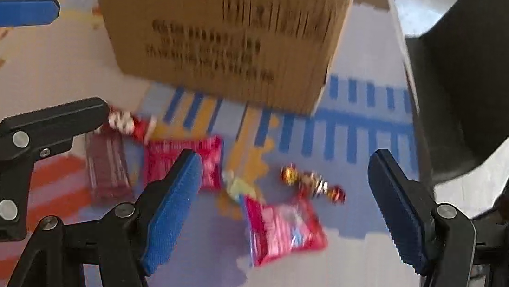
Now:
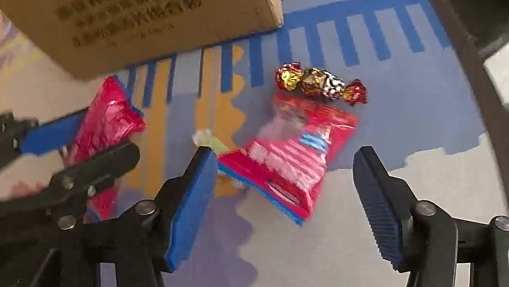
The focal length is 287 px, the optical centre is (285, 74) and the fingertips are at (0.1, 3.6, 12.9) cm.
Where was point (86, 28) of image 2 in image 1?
[168, 45]
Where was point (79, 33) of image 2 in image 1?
[158, 45]
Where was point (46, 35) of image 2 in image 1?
[125, 28]
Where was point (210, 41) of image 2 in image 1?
[256, 102]
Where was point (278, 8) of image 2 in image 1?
[317, 104]
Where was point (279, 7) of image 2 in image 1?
[317, 104]
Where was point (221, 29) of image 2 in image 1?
[271, 100]
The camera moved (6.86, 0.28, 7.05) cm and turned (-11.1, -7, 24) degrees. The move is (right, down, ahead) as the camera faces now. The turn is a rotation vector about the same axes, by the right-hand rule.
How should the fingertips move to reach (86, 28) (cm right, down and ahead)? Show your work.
Same point in image 1: (168, 45)
Lens distortion: too large to triangulate
Estimated depth ≈ 18.6 cm
Right of the camera ≈ -15.9 cm
Down from the camera ≈ -3.7 cm
From the fingertips = (right, down, depth) - fingertips = (-15.9, -3.7, 18.6) - (0.1, 3.6, 12.9) = (-16.0, -7.3, 5.7) cm
Would the fingertips close on that exact spot? no
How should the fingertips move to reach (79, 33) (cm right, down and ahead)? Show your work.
Same point in image 1: (158, 45)
Lens distortion: too large to triangulate
Estimated depth ≈ 18.9 cm
Right of the camera ≈ -16.9 cm
Down from the camera ≈ -3.4 cm
From the fingertips = (right, down, depth) - fingertips = (-16.9, -3.4, 18.9) - (0.1, 3.6, 12.9) = (-17.0, -7.0, 6.0) cm
Would the fingertips close on that exact spot? no
